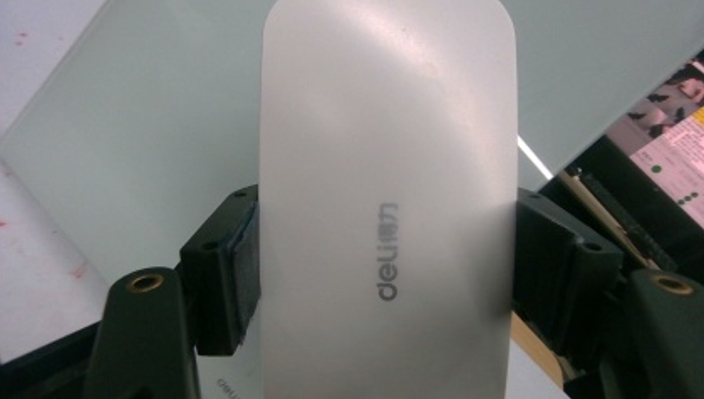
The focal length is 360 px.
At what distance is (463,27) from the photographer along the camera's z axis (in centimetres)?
8.7

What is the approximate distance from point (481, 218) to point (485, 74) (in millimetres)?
35

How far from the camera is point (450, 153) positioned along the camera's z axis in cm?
8.7

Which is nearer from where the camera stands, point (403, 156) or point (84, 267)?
point (403, 156)

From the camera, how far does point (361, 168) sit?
0.087 metres

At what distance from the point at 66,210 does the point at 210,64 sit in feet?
0.373

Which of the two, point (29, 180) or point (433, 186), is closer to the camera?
point (433, 186)

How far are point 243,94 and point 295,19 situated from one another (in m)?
0.099

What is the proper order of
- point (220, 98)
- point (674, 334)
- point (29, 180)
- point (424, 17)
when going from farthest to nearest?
point (29, 180) → point (220, 98) → point (424, 17) → point (674, 334)

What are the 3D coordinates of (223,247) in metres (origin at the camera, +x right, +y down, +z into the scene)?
(-0.025, 0.009, 0.070)

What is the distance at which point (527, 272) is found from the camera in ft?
0.283

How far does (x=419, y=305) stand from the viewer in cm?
8.8

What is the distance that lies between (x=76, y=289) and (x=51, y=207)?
4.9 centimetres

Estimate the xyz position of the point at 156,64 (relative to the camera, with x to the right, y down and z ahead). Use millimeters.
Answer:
(-98, -68, 182)

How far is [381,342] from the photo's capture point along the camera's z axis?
0.292 ft

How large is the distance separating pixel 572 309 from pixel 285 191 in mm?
67

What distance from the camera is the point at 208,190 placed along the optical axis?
0.594ft

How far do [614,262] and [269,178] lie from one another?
0.245 ft

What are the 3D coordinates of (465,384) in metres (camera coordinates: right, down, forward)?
(0.028, 0.046, 0.090)

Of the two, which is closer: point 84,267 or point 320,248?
point 320,248

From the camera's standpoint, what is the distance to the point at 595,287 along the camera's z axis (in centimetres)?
7.1

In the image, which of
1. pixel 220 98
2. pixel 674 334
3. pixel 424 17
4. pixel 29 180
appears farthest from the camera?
pixel 29 180

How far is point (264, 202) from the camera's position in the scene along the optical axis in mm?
88
